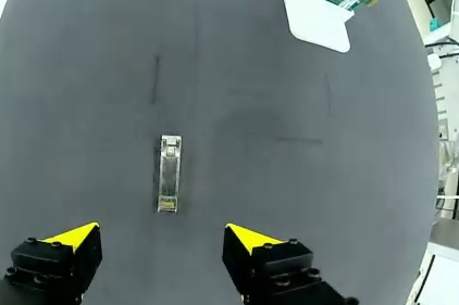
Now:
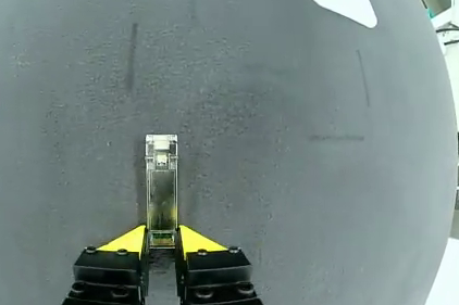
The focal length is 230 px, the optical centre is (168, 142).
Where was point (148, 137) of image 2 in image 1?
[163, 136]
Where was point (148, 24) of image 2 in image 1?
[166, 51]
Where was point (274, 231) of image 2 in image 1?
[256, 212]
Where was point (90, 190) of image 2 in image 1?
[120, 174]
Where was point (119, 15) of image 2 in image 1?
[144, 42]
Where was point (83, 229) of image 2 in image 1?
[112, 204]
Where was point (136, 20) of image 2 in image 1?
[157, 47]
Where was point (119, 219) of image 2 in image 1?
[139, 198]
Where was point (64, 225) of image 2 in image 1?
[97, 201]
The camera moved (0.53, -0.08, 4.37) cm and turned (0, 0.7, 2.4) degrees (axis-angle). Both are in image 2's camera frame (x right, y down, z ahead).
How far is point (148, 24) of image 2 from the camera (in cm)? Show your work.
In image 1: (166, 51)
Lens distortion: too large to triangulate
Depth ≈ 11.7 cm
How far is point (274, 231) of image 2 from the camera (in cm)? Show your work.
In image 1: (256, 212)
Lens distortion: too large to triangulate
Depth ≈ 11.1 cm
